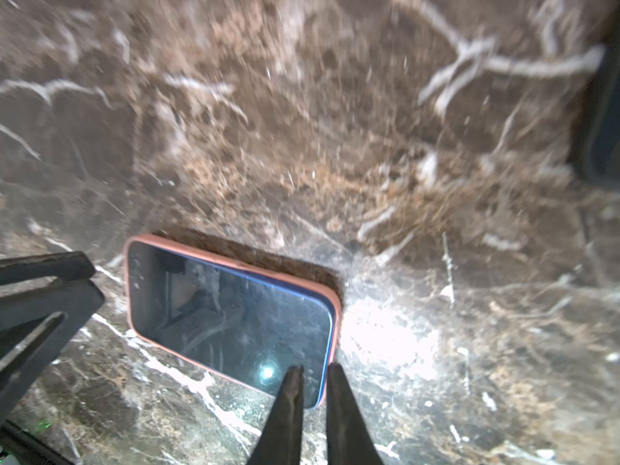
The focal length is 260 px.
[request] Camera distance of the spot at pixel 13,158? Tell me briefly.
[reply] Looks like 8.4 in.
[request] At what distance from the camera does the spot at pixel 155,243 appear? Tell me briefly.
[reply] 6.6 in or so.
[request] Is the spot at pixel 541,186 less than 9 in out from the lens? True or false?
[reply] true
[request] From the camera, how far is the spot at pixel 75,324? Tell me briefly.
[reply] Around 5.0 in.
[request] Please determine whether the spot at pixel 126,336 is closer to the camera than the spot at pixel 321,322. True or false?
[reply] false
